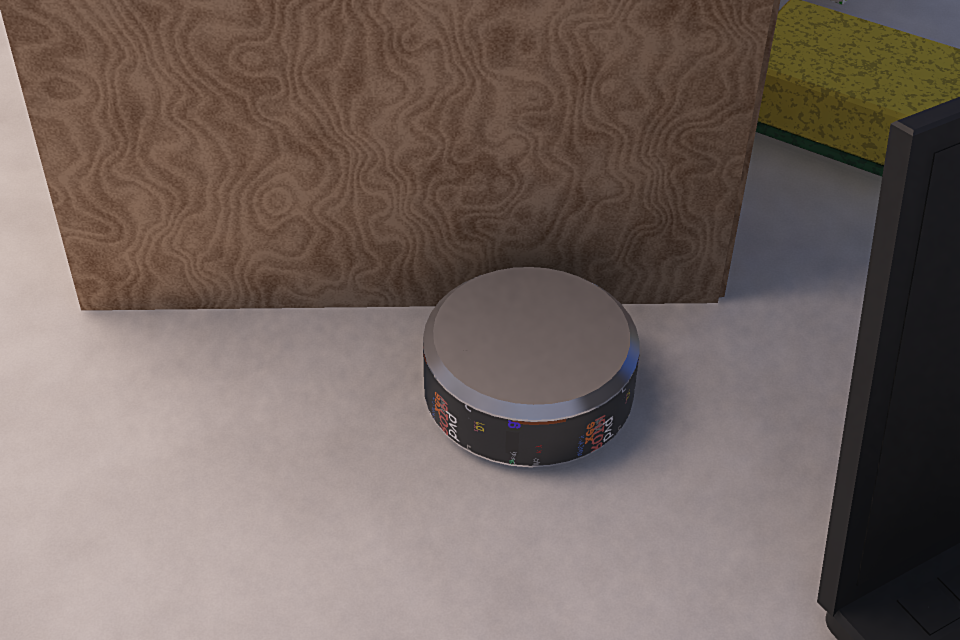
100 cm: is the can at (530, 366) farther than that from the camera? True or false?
False.
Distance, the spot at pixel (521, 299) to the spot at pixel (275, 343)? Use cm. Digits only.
10.9
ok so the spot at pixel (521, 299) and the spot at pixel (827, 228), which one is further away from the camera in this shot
spot at pixel (827, 228)
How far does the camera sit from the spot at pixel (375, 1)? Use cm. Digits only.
47.6
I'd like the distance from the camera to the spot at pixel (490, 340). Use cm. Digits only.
51.5
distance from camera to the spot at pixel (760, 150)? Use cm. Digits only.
66.6
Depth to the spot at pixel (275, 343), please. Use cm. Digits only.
56.2
